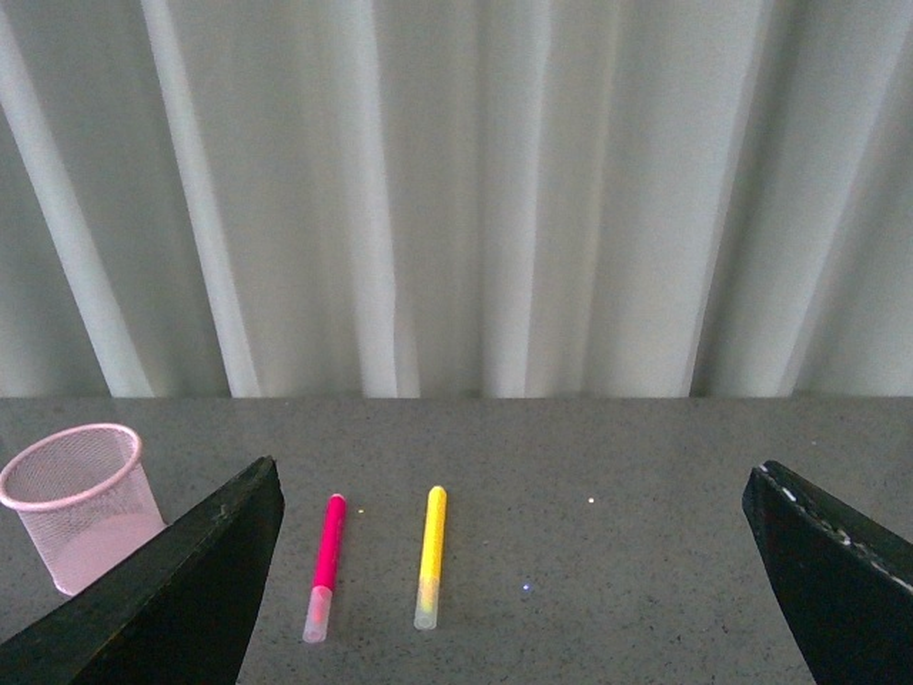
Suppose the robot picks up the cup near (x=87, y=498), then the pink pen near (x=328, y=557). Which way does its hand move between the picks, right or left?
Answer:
right
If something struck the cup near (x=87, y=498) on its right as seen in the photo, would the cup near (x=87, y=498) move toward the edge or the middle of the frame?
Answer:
the edge
